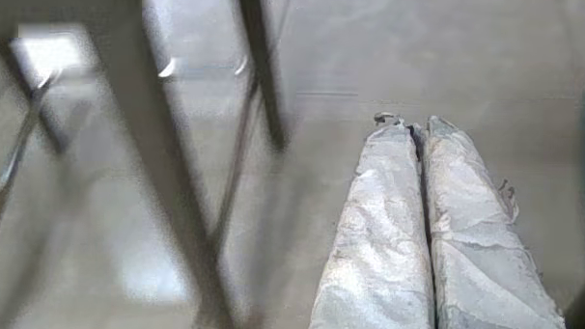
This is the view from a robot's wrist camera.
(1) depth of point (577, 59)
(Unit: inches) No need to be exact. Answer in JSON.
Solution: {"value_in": 48}
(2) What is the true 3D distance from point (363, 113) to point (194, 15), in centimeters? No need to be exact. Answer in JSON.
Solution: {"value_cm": 49}
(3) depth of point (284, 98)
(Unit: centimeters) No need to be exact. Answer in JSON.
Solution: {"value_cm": 121}
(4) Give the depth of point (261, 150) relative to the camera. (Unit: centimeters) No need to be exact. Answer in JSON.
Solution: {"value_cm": 112}
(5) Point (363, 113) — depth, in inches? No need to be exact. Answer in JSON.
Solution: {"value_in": 46}
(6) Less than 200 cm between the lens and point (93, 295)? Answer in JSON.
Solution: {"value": true}
